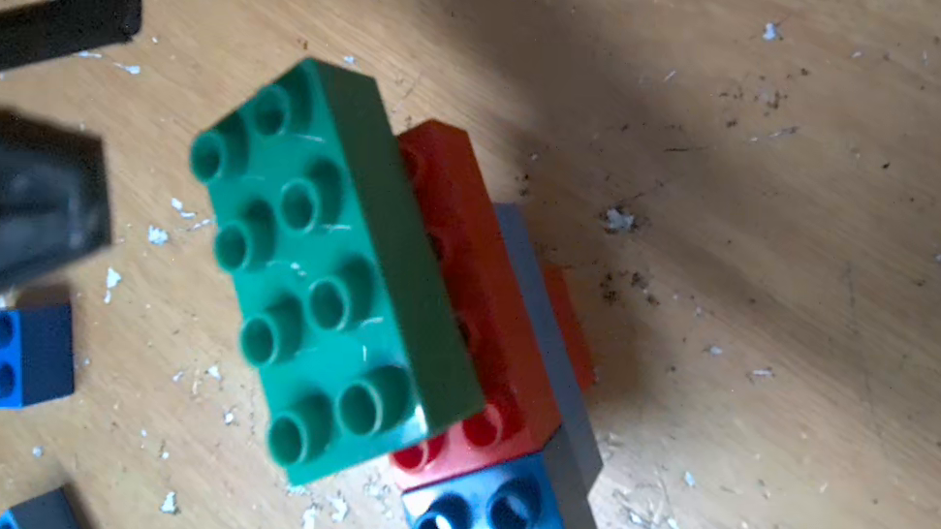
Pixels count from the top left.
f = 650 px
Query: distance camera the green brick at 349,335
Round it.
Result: 4 inches.
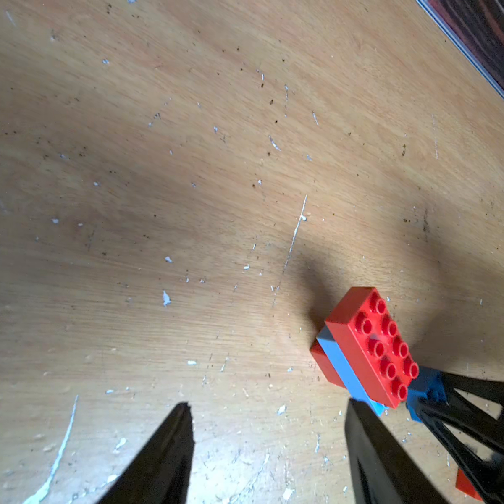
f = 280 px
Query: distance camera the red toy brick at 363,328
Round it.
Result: 6 inches.
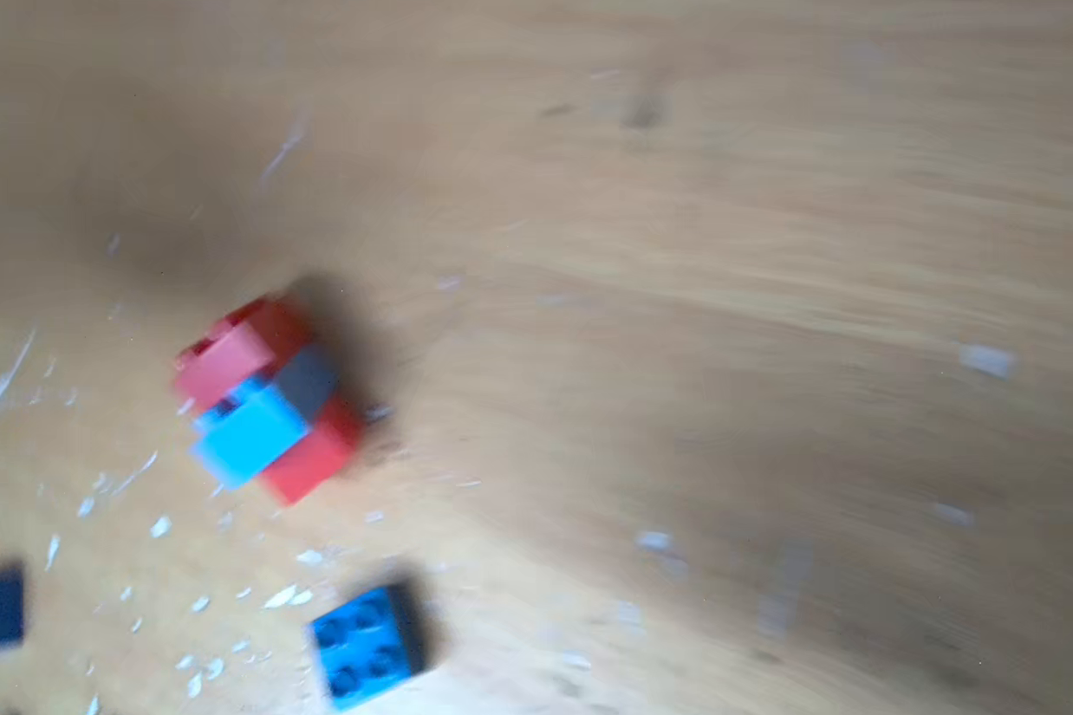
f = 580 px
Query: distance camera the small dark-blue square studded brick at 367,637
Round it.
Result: 8 inches.
